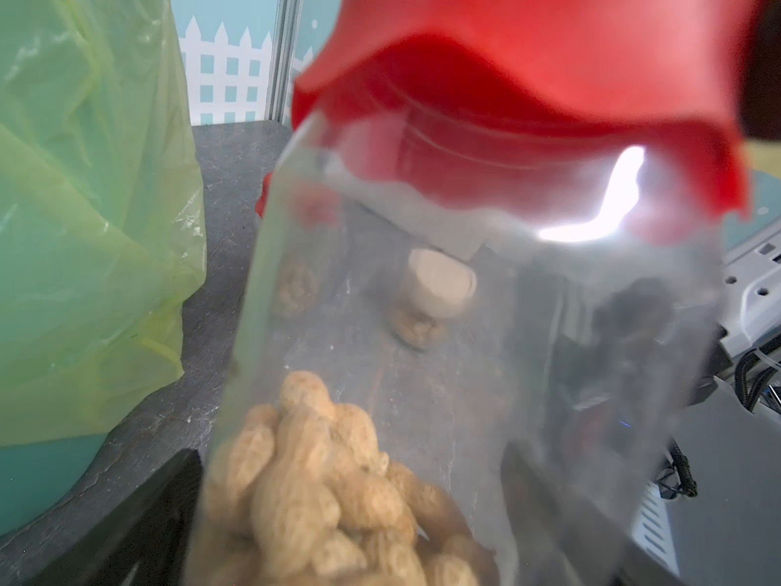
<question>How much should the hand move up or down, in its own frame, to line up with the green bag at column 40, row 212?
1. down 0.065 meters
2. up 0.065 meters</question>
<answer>2. up 0.065 meters</answer>
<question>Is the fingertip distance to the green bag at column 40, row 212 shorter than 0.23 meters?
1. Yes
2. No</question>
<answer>1. Yes</answer>
